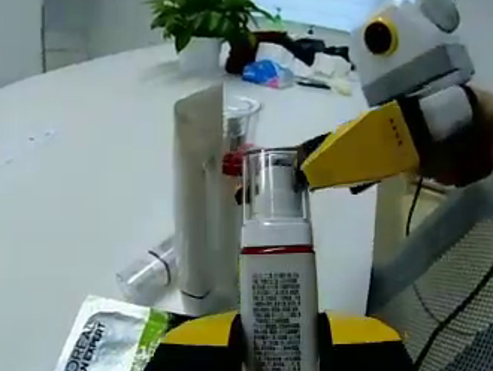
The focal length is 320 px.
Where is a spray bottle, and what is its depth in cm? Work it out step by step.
Pixel: (278, 271)
Edges: (240, 299), (315, 296)
Span in the image = sqrt((315 - 240)**2 + (299 - 296)**2) = 75 px
Actual span ~ 2.7 cm
Depth = focal length * actual span / span in the image = 320 * 2.7 / 75 = 11.5 cm
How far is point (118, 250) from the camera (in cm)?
29.8
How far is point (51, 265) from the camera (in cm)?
25.9
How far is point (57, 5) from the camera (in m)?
2.28
